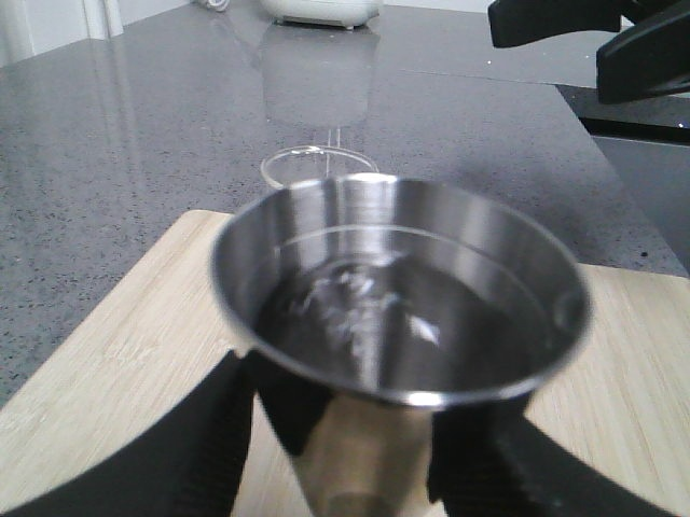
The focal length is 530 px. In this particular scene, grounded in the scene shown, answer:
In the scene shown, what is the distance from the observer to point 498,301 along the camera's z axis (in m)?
0.107

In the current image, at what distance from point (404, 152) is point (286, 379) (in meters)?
0.402

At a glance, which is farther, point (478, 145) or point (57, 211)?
point (478, 145)

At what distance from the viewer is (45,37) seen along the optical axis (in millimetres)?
660

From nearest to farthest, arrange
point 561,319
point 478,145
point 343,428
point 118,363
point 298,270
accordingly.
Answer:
1. point 343,428
2. point 561,319
3. point 298,270
4. point 118,363
5. point 478,145

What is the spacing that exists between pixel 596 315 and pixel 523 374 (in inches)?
6.72

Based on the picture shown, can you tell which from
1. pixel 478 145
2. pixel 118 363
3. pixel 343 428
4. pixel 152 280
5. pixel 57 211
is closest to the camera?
pixel 343 428

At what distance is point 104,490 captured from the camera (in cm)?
6.5

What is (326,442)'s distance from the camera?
0.245 feet

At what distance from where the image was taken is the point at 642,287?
26.9 cm

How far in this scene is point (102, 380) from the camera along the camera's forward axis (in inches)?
7.68

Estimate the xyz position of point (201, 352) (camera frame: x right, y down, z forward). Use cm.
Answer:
(-5.7, 4.6, 21.1)

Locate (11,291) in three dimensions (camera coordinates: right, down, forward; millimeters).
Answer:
(-164, 27, 263)

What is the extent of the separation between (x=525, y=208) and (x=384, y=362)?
288 mm

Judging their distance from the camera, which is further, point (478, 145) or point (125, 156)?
point (478, 145)

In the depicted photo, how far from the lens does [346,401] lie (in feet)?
0.210

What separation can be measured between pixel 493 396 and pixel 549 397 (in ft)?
0.493

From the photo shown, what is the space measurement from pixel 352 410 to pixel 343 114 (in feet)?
1.604

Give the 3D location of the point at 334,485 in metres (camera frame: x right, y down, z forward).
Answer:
(-0.002, 0.040, 0.086)

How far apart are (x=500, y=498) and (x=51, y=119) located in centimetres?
50.2

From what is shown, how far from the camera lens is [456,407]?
0.068 m

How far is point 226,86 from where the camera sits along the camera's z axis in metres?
0.586

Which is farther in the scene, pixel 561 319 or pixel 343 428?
pixel 561 319
